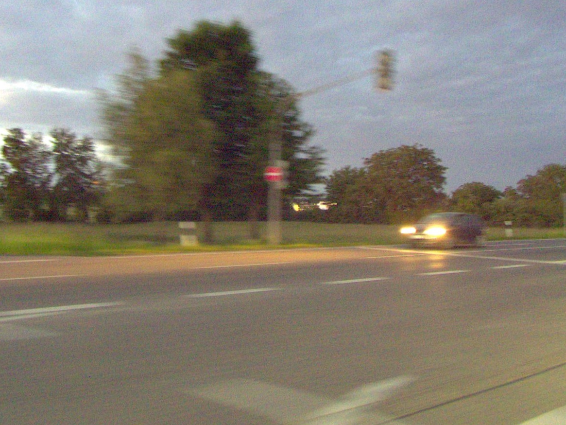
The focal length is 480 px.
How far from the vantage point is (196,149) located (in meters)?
21.5

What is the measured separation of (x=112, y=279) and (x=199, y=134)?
12862 mm

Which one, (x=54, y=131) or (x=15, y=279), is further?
(x=54, y=131)

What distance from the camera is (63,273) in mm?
9954

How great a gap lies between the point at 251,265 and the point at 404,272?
11.8 ft

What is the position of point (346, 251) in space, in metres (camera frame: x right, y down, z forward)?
(2.13, 1.29, 17.16)

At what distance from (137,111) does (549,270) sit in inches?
667

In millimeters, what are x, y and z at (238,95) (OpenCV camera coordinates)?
(-2544, -6362, 26842)

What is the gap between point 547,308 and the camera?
7555mm

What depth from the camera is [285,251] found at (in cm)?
1710

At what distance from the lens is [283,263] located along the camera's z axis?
12.8 metres

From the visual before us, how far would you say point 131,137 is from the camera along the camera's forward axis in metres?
20.0

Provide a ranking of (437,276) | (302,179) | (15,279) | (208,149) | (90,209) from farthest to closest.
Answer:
1. (90,209)
2. (302,179)
3. (208,149)
4. (437,276)
5. (15,279)

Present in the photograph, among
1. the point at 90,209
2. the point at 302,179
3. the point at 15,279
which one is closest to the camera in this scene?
the point at 15,279

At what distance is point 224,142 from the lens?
24411 millimetres

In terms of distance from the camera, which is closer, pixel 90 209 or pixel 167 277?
pixel 167 277

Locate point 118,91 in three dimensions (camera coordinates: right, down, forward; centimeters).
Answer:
(-743, -528, 2074)

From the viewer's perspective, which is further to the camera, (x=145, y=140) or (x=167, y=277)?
(x=145, y=140)

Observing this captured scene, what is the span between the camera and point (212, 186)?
31176mm

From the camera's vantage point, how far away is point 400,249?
1883cm

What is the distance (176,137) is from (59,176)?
5359 centimetres

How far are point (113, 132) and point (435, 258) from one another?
13849 millimetres

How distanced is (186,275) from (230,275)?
91 cm
